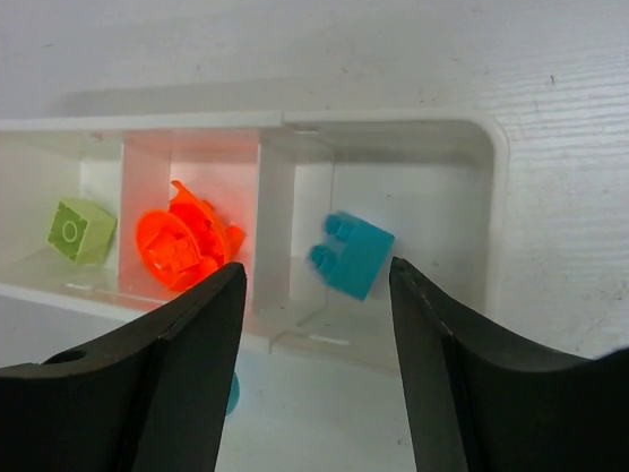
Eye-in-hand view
[INFO] the cyan-blue lego at pixel <351, 255> width estimate (m): 0.03
[INFO] range to the cyan-blue lego at pixel <351, 255> (m): 0.20
[INFO] range to the white tray at pixel <422, 172> (m): 0.22
